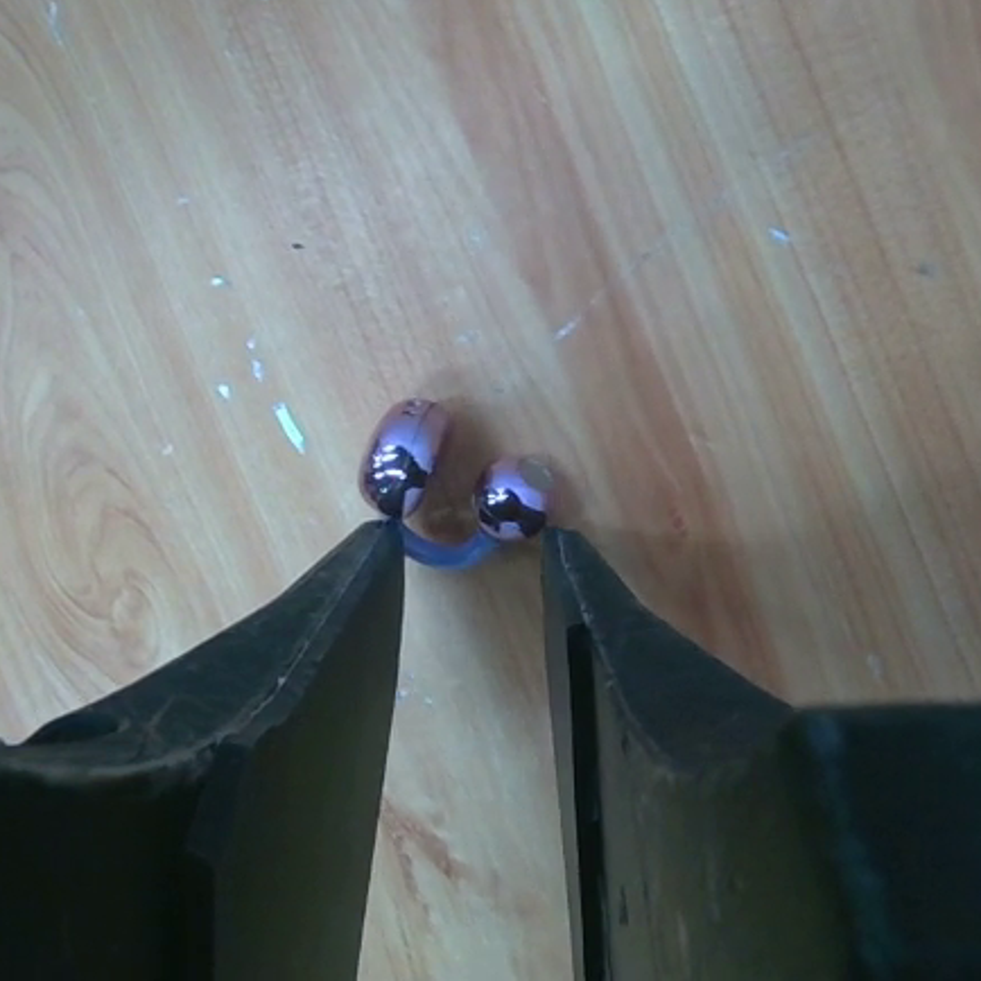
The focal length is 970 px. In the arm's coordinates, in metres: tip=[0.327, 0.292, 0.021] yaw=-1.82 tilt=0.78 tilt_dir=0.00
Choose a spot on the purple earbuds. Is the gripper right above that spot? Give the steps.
Purple earbuds: at (403, 464)
Going straight down, the gripper lands at: (481, 543)
Offset right in the image ≈ -0.009 m
Offset up in the image ≈ 0.014 m
Image right, in the arm's axes = (cos(yaw), sin(yaw)) = (cos(-1.82), sin(-1.82)) = (-0.247, -0.969)
Image up, in the arm's axes = (-sin(yaw), cos(yaw)) = (0.969, -0.247)
Move = offset right * image right + offset up * image up = -0.009 * (-0.247, -0.969) + 0.014 * (0.969, -0.247) = (0.016, 0.005) m
New position = tip + move = (0.327, 0.292) + (0.016, 0.005) = (0.343, 0.297) m
Distance to move = sqrt(0.016^2 + 0.005^2) = 0.017 m
Lined up (within 0.02 m)? 0.017 < 0.02, so yes
